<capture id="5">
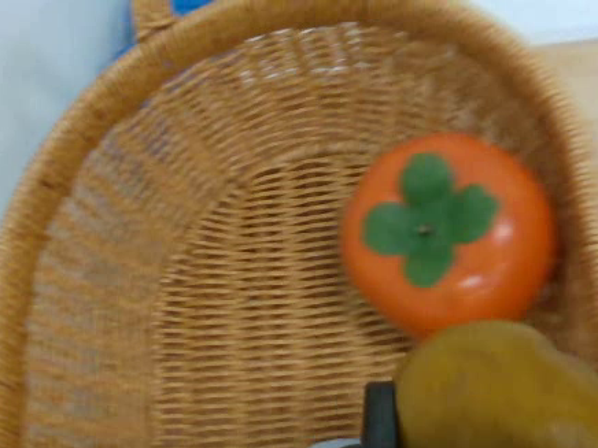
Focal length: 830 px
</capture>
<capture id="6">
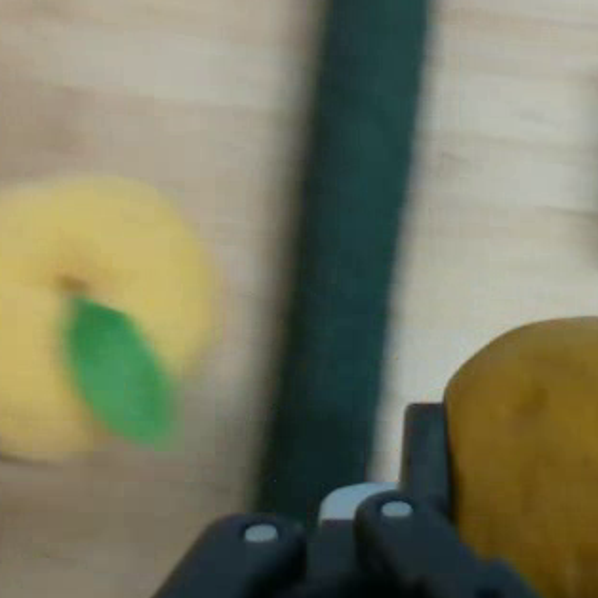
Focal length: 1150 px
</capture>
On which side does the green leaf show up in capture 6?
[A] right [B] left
[B] left

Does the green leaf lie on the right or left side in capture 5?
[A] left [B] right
[B] right

